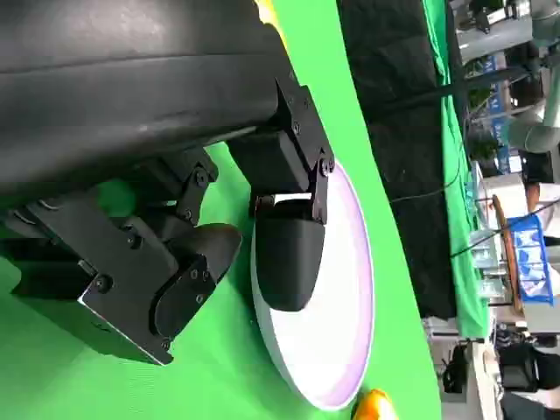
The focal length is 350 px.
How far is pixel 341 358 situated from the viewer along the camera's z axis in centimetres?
29.2

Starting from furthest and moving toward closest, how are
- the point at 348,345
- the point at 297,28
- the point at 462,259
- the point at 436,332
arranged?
the point at 436,332 > the point at 462,259 > the point at 297,28 > the point at 348,345

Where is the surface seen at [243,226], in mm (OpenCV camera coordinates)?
(-25, 9, 215)

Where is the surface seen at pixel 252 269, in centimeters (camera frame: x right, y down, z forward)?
(-1.8, 3.3, 19.8)

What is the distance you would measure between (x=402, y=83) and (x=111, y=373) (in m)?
0.816

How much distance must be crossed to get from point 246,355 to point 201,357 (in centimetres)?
3.6

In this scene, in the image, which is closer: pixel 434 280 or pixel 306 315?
pixel 306 315

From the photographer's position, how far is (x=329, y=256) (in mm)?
310

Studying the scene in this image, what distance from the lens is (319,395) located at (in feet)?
0.799

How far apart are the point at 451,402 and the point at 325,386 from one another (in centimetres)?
115.7

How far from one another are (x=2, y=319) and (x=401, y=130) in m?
0.840

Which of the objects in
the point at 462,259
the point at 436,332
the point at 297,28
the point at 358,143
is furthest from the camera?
the point at 436,332

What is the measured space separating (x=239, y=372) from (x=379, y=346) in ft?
0.856

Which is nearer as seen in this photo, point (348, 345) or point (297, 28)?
point (348, 345)

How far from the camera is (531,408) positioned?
6.824ft

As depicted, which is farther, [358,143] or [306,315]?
[358,143]

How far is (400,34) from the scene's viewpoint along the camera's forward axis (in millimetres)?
750

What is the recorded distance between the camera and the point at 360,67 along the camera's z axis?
810 millimetres

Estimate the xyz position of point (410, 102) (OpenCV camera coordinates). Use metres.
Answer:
(0.285, -0.246, 0.775)

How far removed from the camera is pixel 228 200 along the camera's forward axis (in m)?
0.206

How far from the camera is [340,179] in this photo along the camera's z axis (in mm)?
322

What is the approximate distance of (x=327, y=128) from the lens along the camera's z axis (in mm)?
372

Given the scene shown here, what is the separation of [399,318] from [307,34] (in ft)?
1.311
